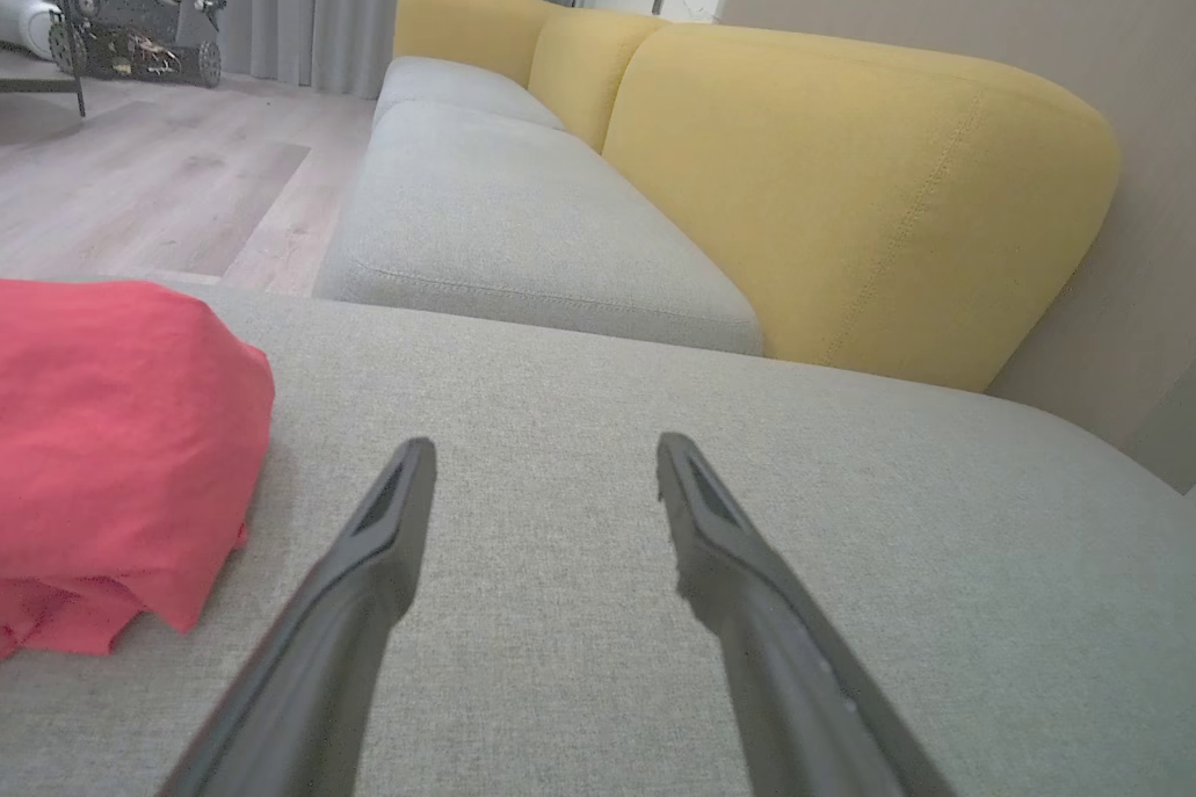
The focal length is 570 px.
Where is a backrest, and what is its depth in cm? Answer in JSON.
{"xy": [881, 178], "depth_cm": 64.3}
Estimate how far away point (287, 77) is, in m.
3.145
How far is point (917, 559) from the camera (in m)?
0.320
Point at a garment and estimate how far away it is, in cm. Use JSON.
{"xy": [35, 415], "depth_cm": 18.0}
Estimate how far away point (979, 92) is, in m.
0.583
